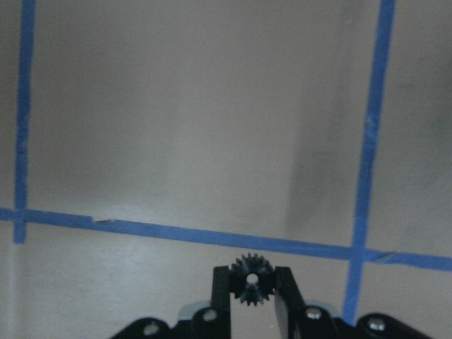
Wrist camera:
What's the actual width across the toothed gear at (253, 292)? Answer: Approx. 2.0 centimetres.
